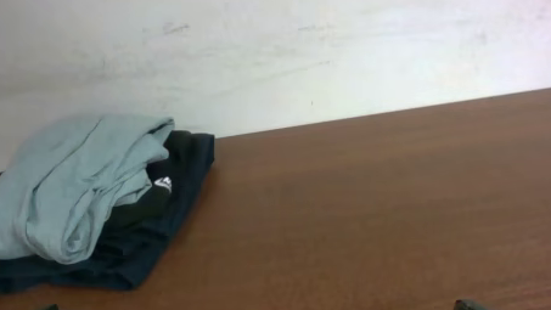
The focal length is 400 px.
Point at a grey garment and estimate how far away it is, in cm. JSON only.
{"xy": [73, 175], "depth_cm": 38.8}
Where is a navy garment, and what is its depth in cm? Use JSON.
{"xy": [133, 242], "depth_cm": 37.0}
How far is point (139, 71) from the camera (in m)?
0.567
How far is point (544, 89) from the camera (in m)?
0.643
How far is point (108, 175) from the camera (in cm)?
39.1
